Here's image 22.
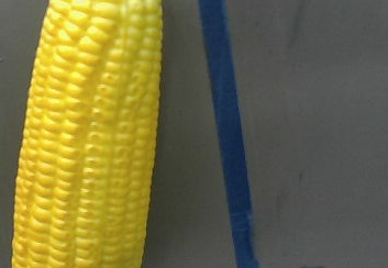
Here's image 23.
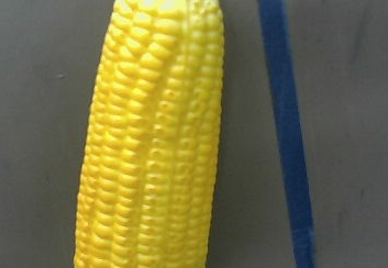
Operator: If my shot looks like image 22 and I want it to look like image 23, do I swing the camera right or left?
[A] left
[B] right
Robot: [A]
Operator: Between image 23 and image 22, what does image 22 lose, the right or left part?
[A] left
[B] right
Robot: [A]
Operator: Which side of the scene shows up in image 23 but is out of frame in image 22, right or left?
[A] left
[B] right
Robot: [A]
